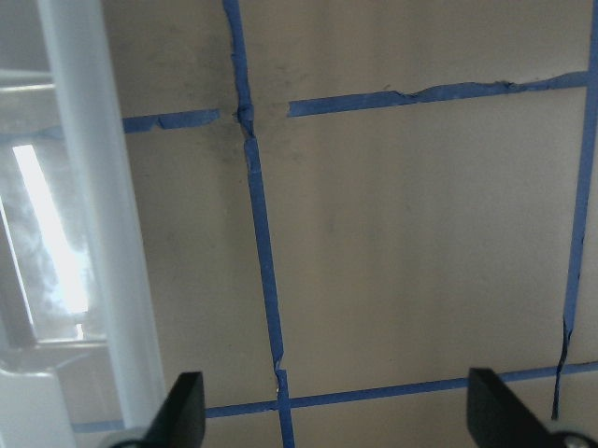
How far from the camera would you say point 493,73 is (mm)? 292
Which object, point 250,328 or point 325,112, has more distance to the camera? point 250,328
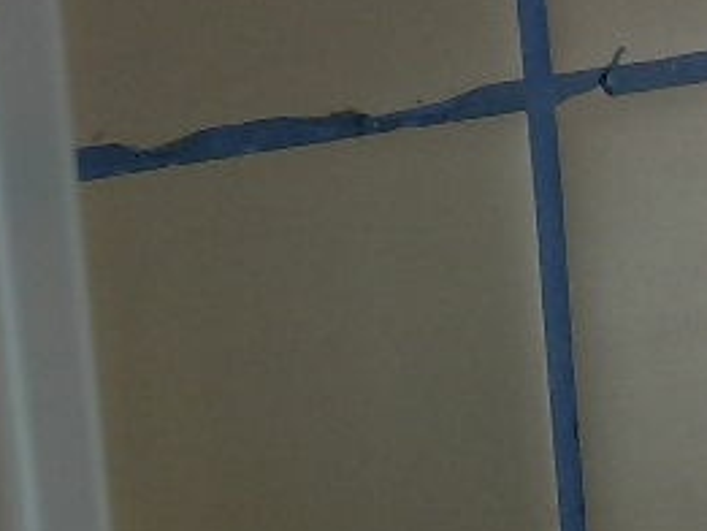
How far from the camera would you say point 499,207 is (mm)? 425
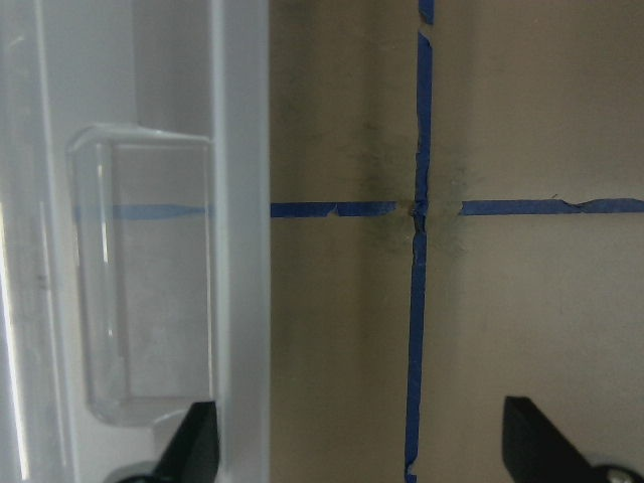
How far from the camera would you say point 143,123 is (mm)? 297
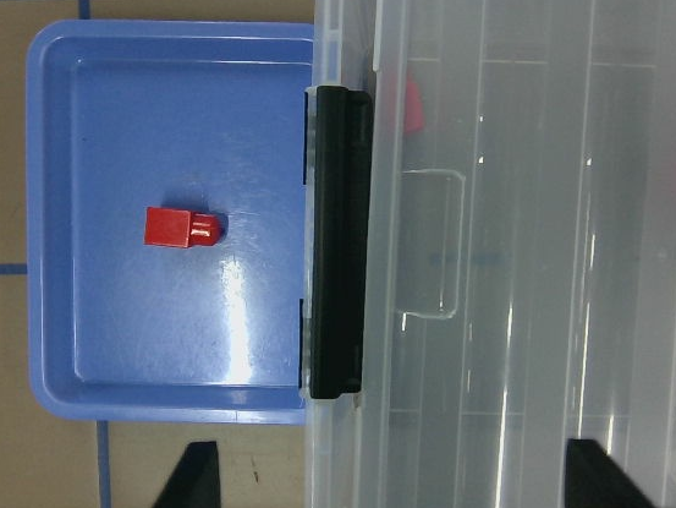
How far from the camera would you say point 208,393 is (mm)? 505
